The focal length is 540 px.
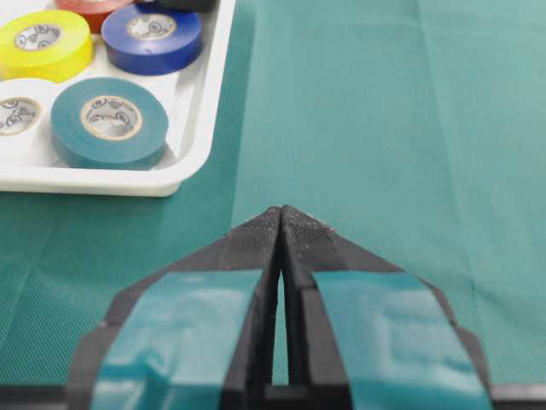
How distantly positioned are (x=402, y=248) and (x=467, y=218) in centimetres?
5.1

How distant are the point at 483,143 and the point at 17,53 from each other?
1.101 ft

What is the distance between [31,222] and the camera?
33.4cm

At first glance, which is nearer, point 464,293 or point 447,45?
point 464,293

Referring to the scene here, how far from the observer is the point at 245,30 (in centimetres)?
47.8

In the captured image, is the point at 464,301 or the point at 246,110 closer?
the point at 464,301

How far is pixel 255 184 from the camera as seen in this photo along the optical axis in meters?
0.357

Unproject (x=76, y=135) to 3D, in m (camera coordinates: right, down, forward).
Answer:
(-0.111, -0.039, 0.322)

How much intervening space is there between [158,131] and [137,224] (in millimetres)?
60

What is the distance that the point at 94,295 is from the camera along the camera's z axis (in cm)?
30.4

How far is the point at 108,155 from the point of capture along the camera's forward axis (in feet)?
1.039

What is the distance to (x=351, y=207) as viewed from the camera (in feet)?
1.132

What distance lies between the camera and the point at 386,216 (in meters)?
0.339

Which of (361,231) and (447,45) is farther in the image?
(447,45)

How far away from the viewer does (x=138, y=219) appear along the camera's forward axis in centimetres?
34.0

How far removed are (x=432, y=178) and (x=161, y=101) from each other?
0.196 meters

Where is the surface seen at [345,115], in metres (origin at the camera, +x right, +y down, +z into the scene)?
(0.062, -0.064, 0.406)

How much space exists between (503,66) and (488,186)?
0.476 feet

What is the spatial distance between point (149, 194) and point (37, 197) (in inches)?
2.93

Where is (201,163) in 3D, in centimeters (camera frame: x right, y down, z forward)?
(-3.6, -2.2, 31.9)

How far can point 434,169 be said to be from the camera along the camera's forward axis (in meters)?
0.367
